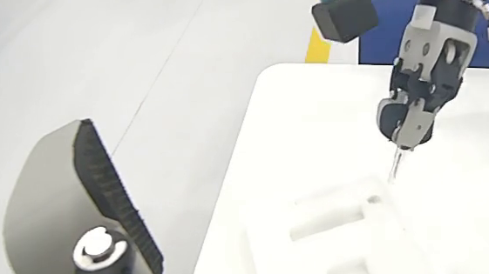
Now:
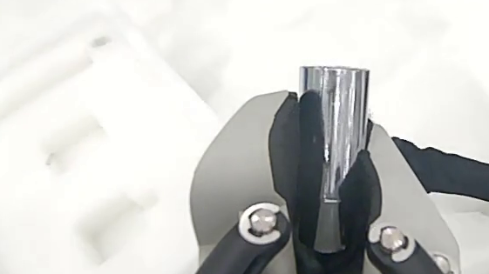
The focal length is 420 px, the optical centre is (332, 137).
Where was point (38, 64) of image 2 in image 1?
[326, 201]
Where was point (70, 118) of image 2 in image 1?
[349, 258]
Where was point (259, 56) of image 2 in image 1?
[485, 251]
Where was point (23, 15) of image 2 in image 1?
[302, 140]
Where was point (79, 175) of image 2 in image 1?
out of view
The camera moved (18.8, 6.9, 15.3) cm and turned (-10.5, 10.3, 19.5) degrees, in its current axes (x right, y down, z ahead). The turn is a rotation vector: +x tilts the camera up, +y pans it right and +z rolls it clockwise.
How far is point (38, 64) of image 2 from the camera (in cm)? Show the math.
Match in image 1: (326, 201)
Lens distortion: too large to triangulate
Depth by eye ~ 39.0 cm
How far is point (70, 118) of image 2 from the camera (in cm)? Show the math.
Match in image 1: (349, 258)
Lens distortion: too large to triangulate
Depth by eye ~ 35.2 cm
